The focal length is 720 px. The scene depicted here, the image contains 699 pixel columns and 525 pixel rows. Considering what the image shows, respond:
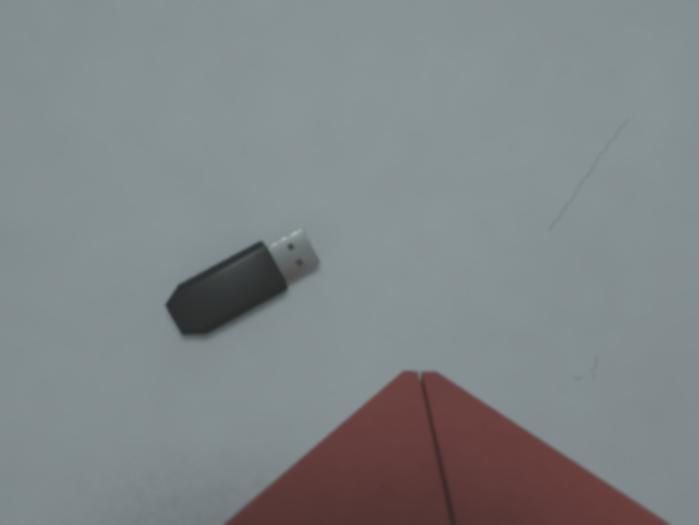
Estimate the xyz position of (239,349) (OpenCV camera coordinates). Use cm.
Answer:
(-3.3, 2.6, 22.0)

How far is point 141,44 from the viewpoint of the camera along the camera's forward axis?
211 millimetres

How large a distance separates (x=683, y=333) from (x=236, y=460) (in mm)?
154

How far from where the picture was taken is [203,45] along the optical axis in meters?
0.213

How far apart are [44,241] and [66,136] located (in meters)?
0.031

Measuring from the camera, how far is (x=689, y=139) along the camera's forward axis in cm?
23.9

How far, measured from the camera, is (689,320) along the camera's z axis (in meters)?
0.243

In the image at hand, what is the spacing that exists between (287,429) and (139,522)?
0.051 meters

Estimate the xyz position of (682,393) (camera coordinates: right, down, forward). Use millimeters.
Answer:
(114, 45, 244)

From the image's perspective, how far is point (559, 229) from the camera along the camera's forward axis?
0.234 meters

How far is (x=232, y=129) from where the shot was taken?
0.709 ft

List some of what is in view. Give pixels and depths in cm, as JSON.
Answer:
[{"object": "USB stick", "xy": [239, 283], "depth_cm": 21.1}]

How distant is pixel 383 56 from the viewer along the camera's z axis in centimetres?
22.1

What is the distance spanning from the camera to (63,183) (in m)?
0.210

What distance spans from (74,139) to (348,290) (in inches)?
3.58
